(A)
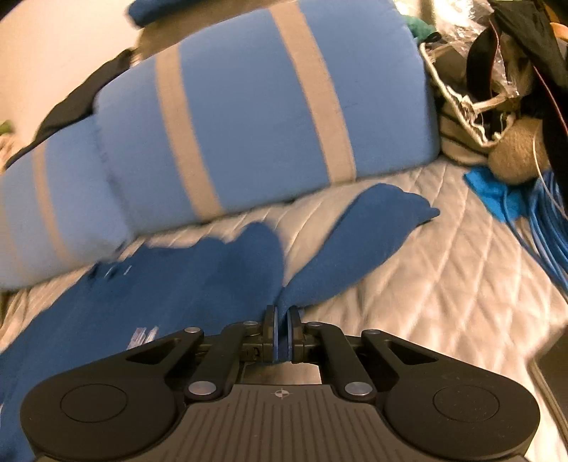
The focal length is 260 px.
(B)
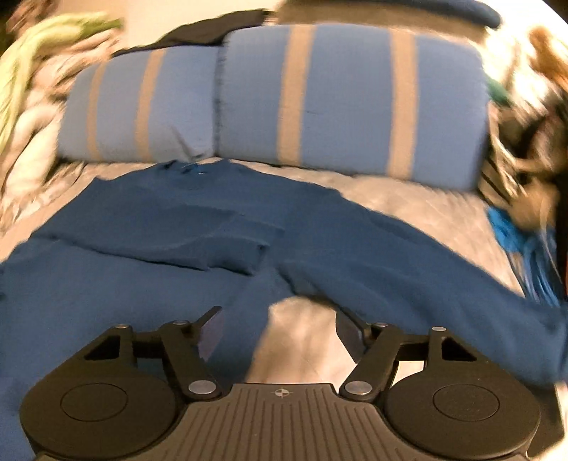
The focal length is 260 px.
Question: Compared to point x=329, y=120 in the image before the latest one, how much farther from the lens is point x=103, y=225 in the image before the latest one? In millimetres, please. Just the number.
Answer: 84

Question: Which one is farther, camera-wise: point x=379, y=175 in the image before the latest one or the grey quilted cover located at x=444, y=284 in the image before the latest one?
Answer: point x=379, y=175 in the image before the latest one

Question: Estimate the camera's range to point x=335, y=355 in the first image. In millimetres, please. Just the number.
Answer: 74

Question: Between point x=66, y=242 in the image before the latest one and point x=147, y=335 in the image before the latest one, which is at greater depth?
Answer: point x=66, y=242 in the image before the latest one

